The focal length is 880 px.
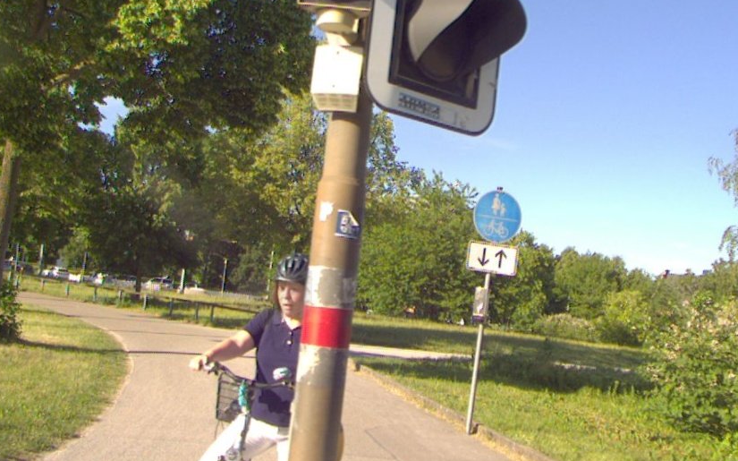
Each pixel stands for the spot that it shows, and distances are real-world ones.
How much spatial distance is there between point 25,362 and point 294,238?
610 inches

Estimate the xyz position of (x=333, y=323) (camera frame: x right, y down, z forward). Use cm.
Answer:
(-14, 36, 351)

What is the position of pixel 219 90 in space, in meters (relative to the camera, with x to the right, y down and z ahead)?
(-2.27, -2.02, 13.68)

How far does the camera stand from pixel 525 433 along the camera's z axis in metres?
10.3

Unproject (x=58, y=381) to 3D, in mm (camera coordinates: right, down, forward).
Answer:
(-3942, 1849, 11108)

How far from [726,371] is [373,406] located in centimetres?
559

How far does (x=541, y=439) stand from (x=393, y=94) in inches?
300

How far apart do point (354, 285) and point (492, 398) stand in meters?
11.0

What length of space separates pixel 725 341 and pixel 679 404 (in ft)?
5.22

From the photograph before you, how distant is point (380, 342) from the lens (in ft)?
90.1

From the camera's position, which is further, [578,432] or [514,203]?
[578,432]

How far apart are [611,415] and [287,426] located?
11573 millimetres

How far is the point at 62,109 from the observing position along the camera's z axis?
13249mm

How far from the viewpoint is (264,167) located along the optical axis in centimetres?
2492

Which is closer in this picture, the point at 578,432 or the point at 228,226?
the point at 578,432

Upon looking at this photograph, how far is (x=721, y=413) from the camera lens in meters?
12.4

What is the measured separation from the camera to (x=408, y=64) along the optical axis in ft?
10.7

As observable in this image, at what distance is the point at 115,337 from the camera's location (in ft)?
60.2

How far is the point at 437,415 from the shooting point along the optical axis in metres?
11.5

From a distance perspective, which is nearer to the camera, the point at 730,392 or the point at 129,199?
the point at 730,392

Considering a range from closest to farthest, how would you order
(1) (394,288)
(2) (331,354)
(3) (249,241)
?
(2) (331,354), (3) (249,241), (1) (394,288)

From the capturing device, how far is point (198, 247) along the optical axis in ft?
119

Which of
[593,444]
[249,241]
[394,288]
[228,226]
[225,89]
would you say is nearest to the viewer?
[593,444]
